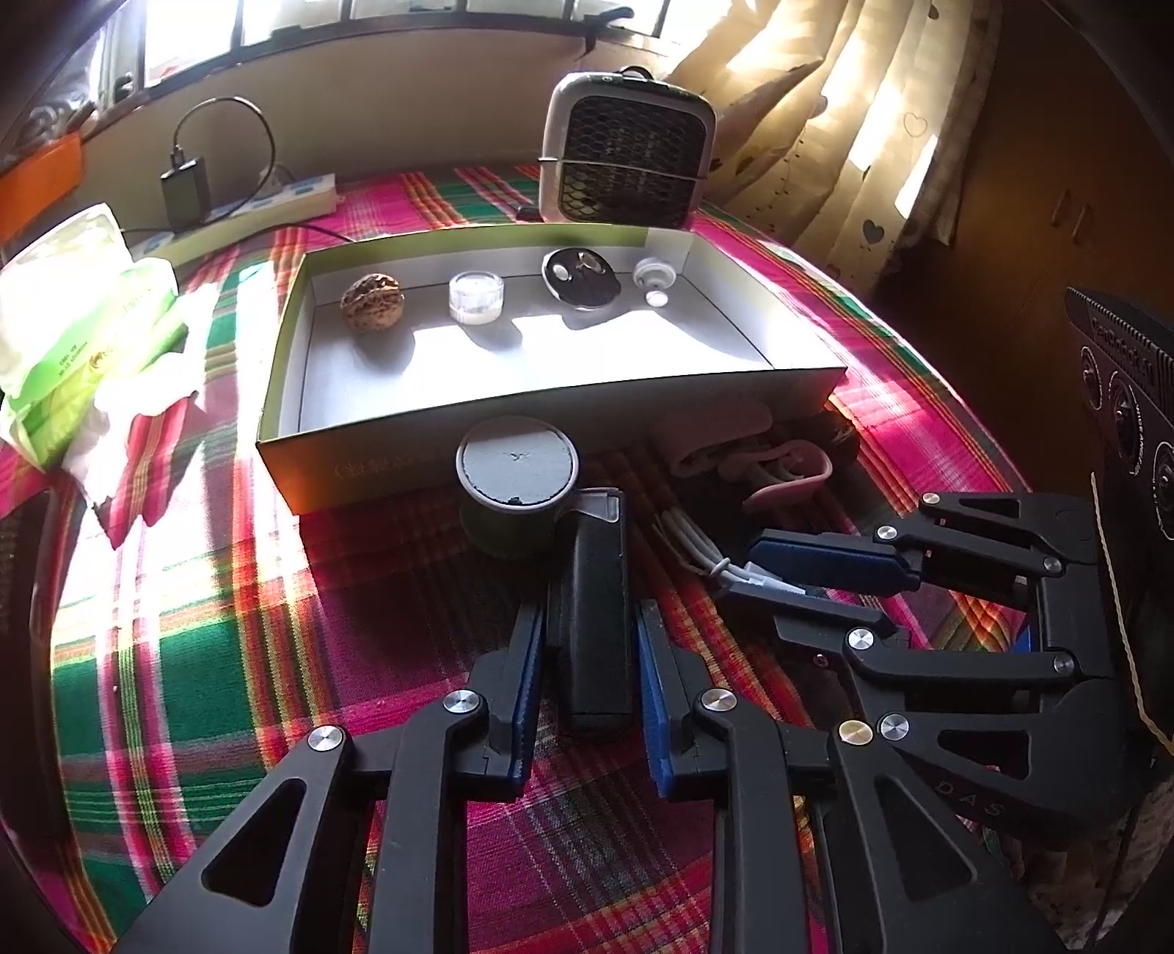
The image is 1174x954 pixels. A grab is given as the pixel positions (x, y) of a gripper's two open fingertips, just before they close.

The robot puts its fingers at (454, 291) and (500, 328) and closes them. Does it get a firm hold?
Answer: Yes

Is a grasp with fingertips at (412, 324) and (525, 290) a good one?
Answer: No

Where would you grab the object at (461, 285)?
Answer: [[428, 310], [522, 308]]

